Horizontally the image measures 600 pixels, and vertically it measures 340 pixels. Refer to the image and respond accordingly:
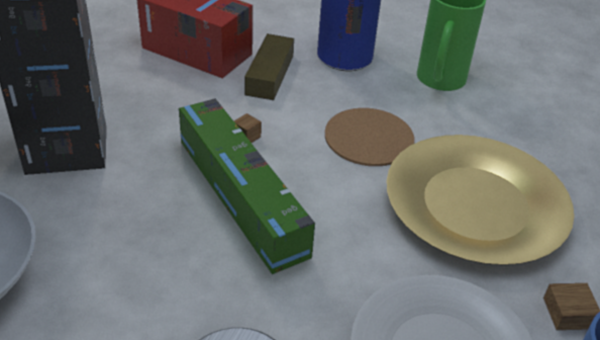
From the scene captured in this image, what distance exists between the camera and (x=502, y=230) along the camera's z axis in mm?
674

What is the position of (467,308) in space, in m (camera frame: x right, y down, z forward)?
(0.145, 0.119, 0.592)

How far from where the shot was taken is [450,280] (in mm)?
607

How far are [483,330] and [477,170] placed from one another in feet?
0.702

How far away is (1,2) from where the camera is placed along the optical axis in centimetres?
58.6

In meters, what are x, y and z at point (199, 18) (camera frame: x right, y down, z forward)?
(-0.117, -0.177, 0.818)

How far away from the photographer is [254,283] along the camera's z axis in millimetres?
615

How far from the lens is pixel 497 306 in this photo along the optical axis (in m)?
0.588

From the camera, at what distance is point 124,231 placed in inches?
25.79

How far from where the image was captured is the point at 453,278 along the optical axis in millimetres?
608

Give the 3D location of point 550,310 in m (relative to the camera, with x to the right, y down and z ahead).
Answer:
(0.221, 0.124, 0.602)

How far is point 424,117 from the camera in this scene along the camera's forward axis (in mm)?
816

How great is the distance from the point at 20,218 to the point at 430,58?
1.623 ft

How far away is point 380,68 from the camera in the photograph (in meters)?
0.893

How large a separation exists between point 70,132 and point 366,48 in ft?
1.224
